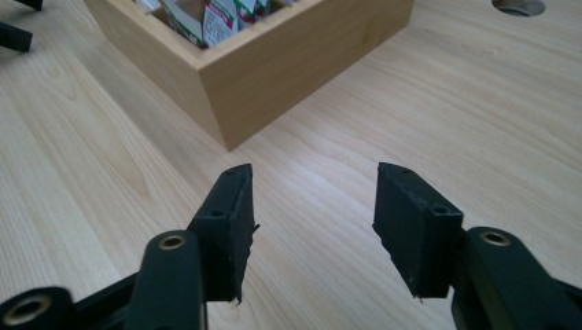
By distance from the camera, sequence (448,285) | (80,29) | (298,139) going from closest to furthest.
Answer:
1. (448,285)
2. (298,139)
3. (80,29)

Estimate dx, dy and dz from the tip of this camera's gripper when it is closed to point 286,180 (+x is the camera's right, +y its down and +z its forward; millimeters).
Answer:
(-12, 4, 93)

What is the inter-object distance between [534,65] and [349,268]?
0.24m

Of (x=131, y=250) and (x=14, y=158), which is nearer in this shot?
(x=131, y=250)

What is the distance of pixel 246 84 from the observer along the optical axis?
19.4 cm

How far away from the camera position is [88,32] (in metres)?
0.34

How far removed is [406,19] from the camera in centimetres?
29.7

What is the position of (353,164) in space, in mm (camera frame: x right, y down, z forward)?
(44, 0, 209)

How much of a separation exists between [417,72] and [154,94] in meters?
0.23

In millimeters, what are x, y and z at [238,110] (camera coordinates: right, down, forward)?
(-36, -37, 203)

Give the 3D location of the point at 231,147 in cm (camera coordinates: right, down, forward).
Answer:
(-4.4, -1.3, 22.1)

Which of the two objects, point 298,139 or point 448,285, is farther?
point 298,139

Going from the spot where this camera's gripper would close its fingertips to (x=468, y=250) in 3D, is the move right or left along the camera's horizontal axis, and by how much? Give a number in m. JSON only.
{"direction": "right", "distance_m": 0.031}

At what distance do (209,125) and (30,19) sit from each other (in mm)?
333

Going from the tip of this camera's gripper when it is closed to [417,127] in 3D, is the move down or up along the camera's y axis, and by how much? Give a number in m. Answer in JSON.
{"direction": "up", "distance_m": 0.035}

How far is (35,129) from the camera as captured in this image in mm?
251

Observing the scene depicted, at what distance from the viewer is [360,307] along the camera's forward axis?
0.16 meters

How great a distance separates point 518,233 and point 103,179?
27.5 cm

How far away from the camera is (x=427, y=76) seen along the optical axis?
0.26m

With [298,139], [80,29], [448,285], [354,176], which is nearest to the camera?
[448,285]

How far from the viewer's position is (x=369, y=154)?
213mm

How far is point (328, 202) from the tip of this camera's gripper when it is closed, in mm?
84

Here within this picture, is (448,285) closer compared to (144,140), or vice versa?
(448,285)

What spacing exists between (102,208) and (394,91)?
23.9cm

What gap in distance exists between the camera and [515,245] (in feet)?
0.21

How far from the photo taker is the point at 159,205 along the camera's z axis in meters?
0.20

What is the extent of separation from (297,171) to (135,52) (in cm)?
18.1
